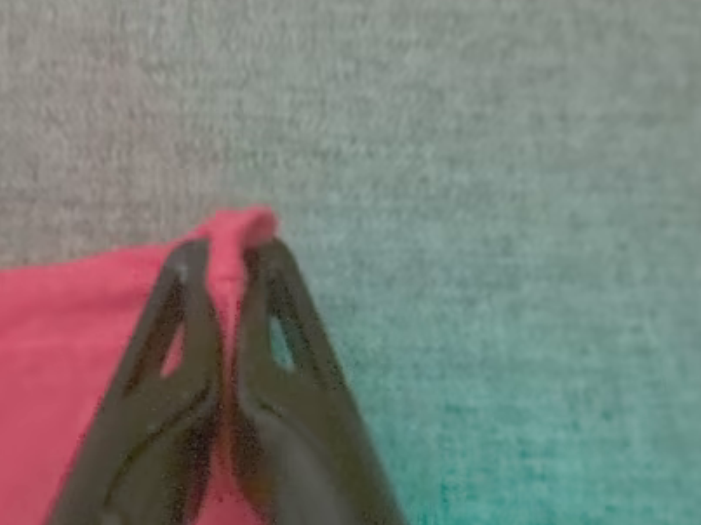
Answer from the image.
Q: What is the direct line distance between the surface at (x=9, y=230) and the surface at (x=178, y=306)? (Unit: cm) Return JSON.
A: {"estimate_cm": 3.0}
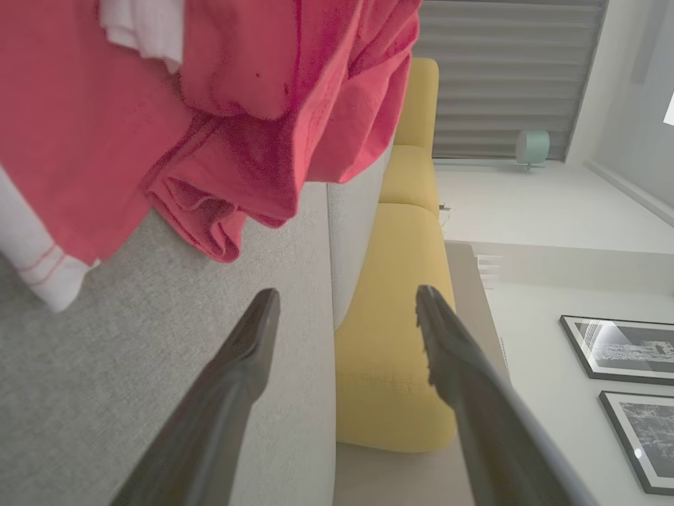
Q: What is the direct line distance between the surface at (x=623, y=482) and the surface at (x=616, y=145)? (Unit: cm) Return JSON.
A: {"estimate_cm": 314.0}
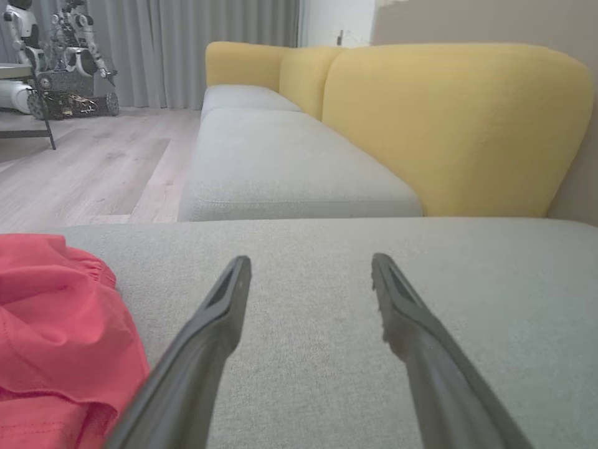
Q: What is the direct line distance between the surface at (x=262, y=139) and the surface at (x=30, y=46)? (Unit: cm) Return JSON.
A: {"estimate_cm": 302.3}
